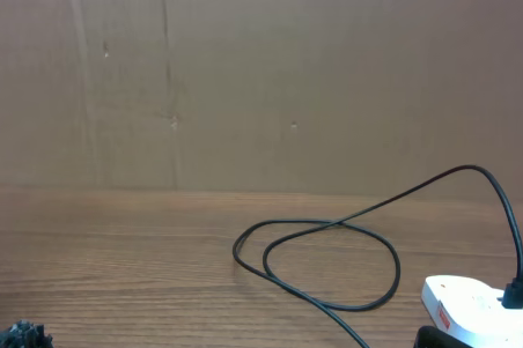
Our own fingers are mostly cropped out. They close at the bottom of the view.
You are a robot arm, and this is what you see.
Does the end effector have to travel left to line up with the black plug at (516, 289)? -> Nope.
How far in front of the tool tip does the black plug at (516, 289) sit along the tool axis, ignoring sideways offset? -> Approximately 15.7 cm.
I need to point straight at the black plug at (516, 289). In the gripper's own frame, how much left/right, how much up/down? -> Right by 21.2 cm, down by 10.0 cm.
